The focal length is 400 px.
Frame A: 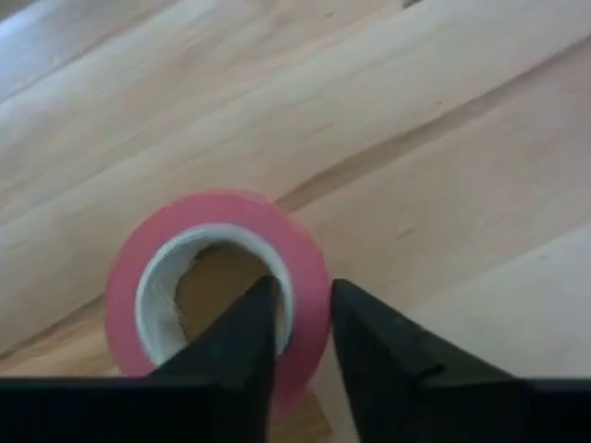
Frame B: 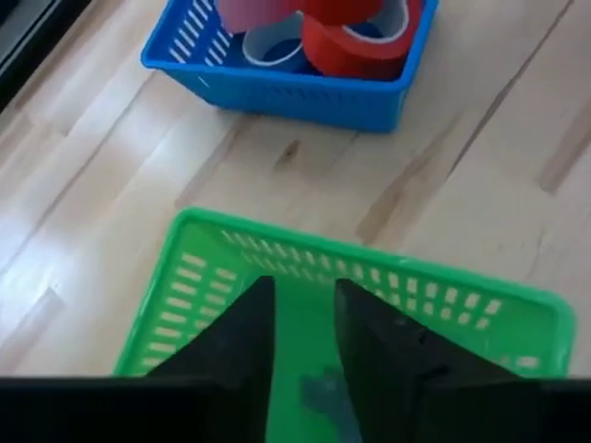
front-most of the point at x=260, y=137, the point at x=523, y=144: point at x=523, y=144
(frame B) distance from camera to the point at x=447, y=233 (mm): 195
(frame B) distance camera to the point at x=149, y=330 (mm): 165
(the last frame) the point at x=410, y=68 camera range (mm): 167
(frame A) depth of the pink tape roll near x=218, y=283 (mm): 128
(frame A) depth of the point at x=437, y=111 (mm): 131
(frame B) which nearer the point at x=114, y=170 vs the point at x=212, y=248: point at x=212, y=248
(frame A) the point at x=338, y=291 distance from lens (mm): 97
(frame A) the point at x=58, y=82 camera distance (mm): 144
